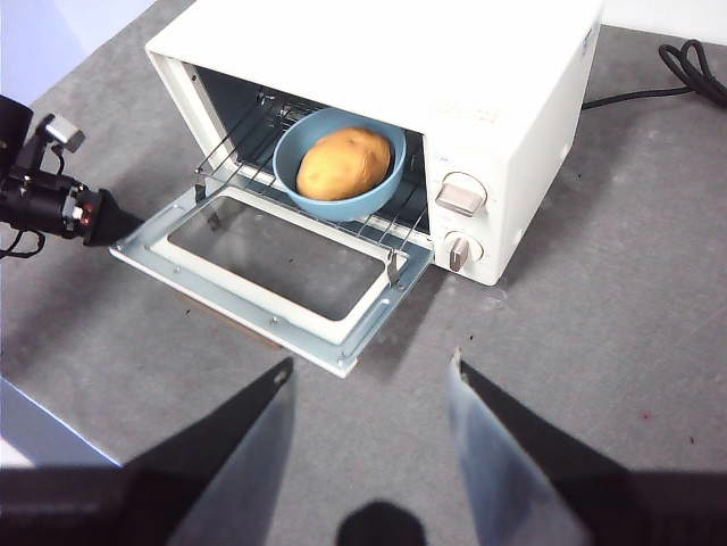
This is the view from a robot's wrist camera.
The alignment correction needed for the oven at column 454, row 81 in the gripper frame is 6.3 cm to the right and 6.6 cm up.
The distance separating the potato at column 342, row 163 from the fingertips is 33.6 cm.
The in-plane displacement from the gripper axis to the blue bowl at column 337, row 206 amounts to 2.8 cm to the left and 3.1 cm down.
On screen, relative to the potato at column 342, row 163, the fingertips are lower.
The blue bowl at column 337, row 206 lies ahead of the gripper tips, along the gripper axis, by 30.1 cm.
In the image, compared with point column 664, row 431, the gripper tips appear higher.
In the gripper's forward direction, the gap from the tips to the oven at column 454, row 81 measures 29.6 cm.
